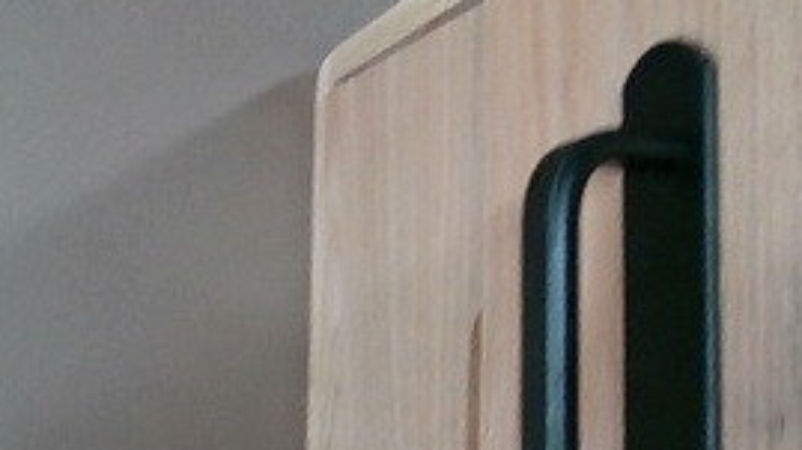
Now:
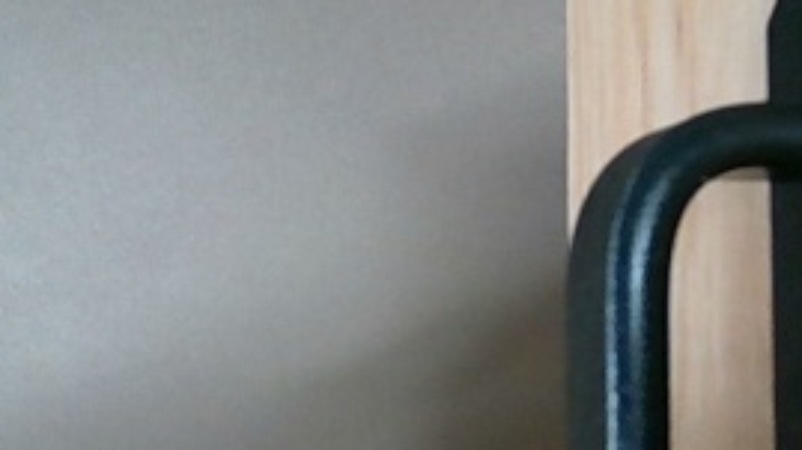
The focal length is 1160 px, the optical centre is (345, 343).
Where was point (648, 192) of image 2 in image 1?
moved
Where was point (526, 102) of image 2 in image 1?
out of view
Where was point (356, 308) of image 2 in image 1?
out of view
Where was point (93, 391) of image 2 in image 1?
out of view
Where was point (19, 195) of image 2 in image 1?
out of view
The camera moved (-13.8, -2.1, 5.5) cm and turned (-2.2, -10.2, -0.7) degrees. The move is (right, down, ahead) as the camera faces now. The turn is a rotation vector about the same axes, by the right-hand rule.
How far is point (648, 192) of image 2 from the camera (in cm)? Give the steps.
In image 1: it moved, so can't triangulate
Depth ~ 11.8 cm
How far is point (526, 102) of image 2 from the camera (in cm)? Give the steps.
In image 1: out of view, so can't triangulate
Depth ~ 37.9 cm
